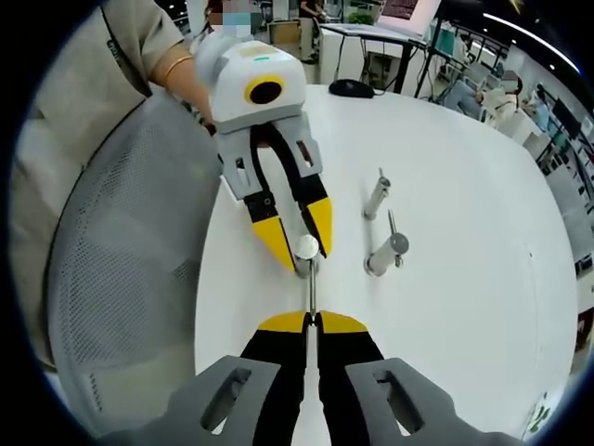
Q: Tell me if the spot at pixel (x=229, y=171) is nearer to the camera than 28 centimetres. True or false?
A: True
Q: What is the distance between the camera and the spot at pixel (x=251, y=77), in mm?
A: Approximately 93 millimetres
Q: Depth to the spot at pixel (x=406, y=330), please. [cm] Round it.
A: Approximately 17 centimetres
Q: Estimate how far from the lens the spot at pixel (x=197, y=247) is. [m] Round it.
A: Approximately 0.25 metres
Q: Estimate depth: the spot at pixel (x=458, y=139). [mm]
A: Approximately 336 millimetres
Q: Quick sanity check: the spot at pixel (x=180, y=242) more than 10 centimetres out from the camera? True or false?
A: True
